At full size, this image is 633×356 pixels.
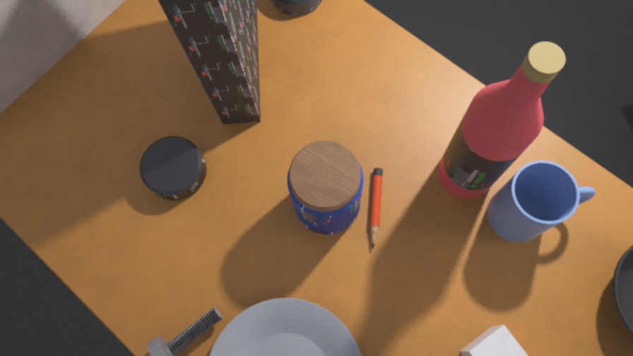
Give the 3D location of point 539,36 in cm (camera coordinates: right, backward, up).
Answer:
(76.8, -183.2, 48.8)

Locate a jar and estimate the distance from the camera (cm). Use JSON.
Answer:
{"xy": [326, 186], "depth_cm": 59.8}

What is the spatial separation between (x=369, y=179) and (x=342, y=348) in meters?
0.23

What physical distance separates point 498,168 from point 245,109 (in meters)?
0.34

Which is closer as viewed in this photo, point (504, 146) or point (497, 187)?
point (504, 146)

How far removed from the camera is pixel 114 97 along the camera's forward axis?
0.79 m

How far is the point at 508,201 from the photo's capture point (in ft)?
2.04

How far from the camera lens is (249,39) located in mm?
708

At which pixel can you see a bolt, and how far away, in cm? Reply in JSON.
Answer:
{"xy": [185, 336], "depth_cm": 64.9}

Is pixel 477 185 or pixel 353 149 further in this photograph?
pixel 353 149

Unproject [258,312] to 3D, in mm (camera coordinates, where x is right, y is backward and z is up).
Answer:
(-72, -665, -168)

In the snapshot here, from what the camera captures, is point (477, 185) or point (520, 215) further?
point (477, 185)

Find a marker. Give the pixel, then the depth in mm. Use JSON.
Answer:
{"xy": [376, 203], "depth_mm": 708}

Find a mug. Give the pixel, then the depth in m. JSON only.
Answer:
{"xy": [537, 198], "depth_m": 0.706}

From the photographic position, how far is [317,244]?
70.7 cm

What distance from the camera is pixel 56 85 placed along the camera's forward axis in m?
0.80

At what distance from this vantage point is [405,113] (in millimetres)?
760

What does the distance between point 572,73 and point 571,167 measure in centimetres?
122.4

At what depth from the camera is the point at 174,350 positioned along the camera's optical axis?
64.4cm

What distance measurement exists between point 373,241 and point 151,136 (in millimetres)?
350

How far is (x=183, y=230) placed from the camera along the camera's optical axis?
28.39 inches
